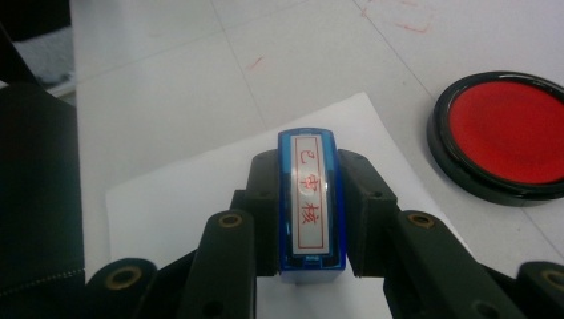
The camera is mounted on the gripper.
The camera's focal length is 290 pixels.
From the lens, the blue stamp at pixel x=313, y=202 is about 8.2 centimetres away.
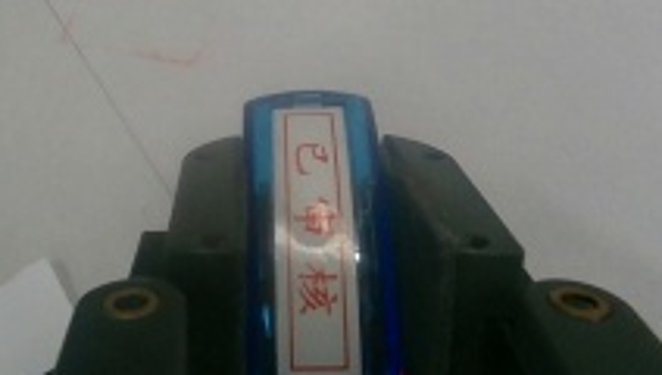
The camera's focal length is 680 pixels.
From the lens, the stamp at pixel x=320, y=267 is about 8.4 centimetres away.
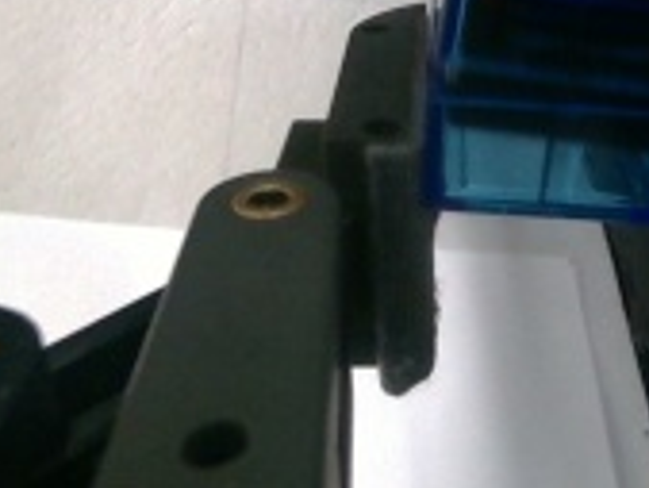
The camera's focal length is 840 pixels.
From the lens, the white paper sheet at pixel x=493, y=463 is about 19.3 centimetres away.
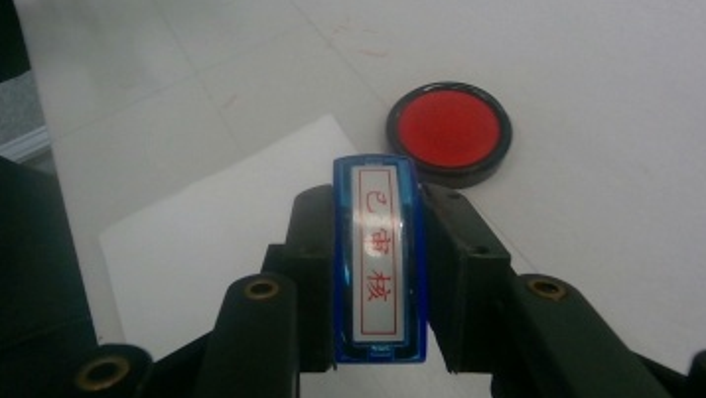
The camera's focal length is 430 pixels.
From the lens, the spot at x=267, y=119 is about 27.2 centimetres away.
